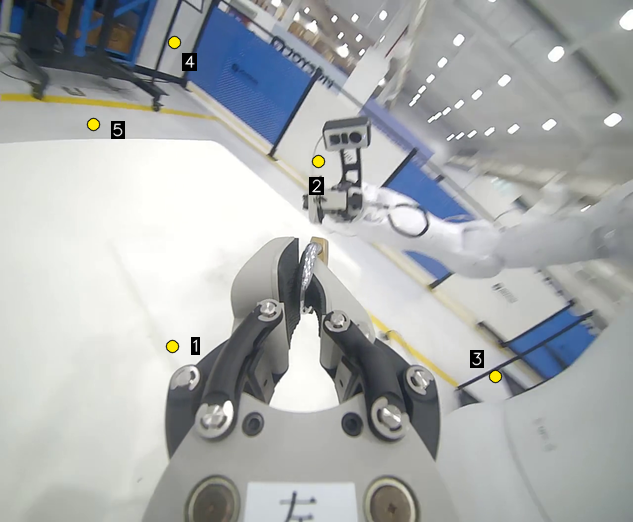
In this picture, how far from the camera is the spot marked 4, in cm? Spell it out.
two hundred forty-five centimetres
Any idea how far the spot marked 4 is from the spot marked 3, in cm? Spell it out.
five hundred twenty-five centimetres
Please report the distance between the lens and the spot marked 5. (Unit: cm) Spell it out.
one hundred forty-seven centimetres
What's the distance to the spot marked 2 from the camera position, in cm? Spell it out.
three hundred six centimetres
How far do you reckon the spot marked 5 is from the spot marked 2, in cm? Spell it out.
two hundred twenty-seven centimetres
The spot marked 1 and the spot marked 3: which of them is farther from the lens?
the spot marked 3
